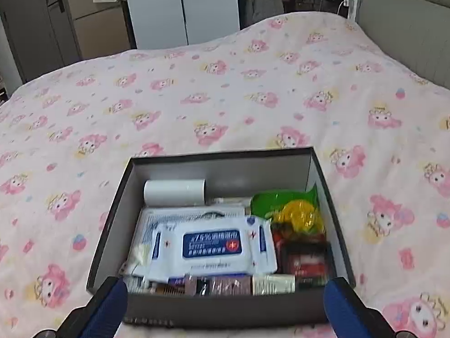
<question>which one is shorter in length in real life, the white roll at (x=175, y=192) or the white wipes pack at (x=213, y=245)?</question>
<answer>the white roll</answer>
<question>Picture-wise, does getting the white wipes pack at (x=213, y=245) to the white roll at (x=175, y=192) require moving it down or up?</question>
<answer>up</answer>
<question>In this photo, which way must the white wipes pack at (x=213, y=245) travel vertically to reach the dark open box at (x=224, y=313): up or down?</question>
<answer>down</answer>
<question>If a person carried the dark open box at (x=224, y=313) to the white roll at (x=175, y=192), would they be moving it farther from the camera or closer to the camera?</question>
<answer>farther</answer>
